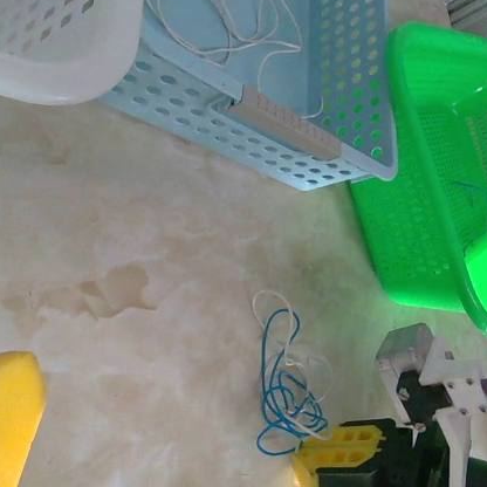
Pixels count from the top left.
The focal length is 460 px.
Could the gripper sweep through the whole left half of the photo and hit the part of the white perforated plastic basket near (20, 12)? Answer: yes
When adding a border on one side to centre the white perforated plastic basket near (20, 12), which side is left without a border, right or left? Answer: right
